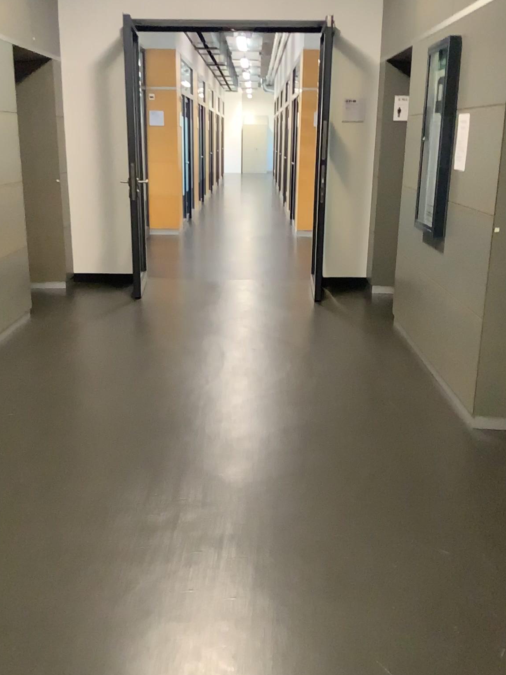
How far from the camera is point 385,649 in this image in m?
2.08

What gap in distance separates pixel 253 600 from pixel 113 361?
8.50 ft

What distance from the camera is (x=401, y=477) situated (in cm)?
312

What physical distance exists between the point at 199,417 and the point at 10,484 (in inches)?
42.6

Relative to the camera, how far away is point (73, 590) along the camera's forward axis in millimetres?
2312

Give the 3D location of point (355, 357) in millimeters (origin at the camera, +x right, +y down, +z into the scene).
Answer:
(689, 138, 4763)

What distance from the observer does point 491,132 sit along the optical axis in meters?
3.39

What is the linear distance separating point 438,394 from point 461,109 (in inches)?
62.7

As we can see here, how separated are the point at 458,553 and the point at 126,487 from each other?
4.43 ft

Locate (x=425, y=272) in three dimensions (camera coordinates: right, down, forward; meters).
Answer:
(1.09, -0.42, 4.50)

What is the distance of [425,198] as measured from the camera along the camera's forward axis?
449cm

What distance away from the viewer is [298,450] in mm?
3377

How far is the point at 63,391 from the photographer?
13.4 ft

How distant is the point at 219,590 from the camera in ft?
7.67

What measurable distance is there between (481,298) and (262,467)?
1.35 meters

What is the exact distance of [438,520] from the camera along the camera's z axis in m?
2.78

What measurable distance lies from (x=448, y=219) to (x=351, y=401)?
1.18 meters

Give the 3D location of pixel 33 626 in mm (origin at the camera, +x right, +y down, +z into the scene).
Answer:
(-667, 880, 2140)
